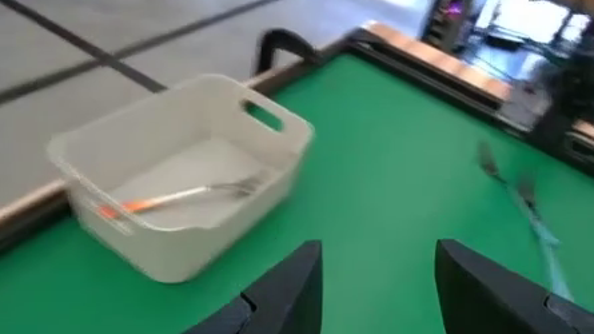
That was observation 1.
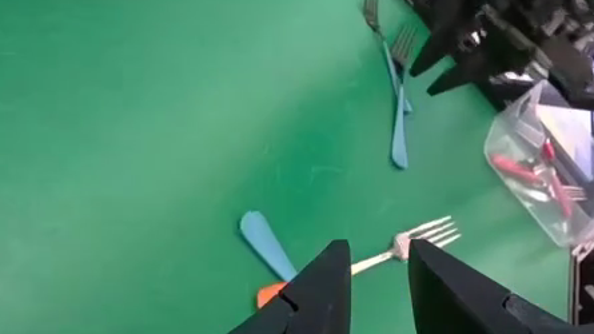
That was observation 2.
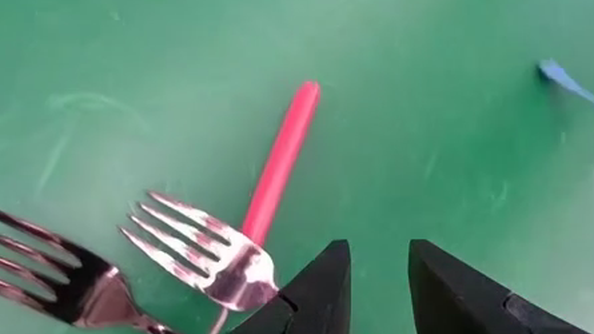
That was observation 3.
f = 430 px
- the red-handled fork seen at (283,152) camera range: 0.193 m
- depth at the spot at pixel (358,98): 0.224 m
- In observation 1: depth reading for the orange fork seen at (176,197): 0.432 m
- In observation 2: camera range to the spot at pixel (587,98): 0.527 m
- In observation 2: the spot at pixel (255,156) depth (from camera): 0.321 m
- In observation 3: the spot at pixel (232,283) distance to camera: 0.172 m
